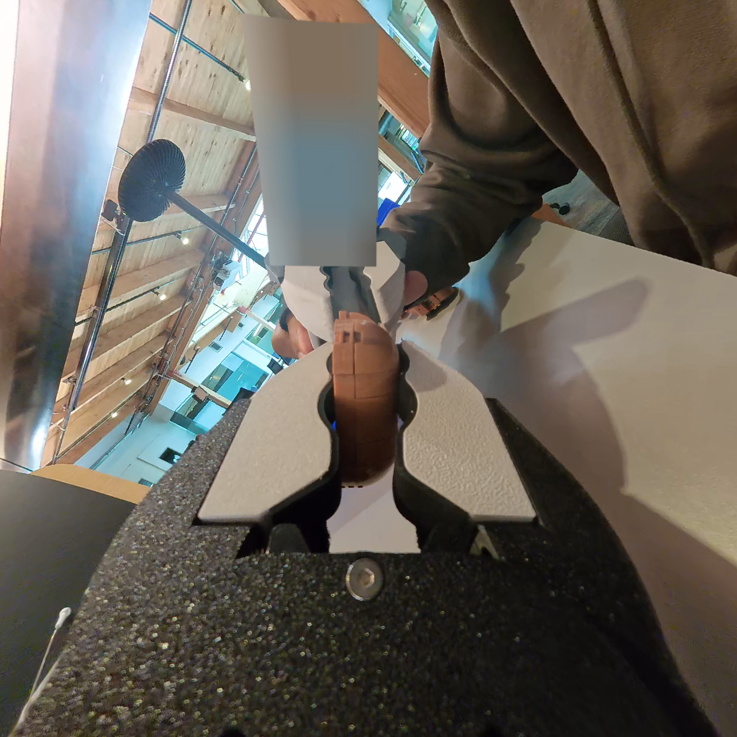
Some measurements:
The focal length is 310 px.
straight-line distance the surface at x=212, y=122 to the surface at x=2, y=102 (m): 2.83
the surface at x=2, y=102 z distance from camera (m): 1.64
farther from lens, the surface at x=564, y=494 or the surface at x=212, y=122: surface at x=212, y=122
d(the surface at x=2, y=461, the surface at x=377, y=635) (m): 5.22
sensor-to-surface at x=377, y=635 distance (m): 0.04
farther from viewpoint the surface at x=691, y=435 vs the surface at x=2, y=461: surface at x=2, y=461
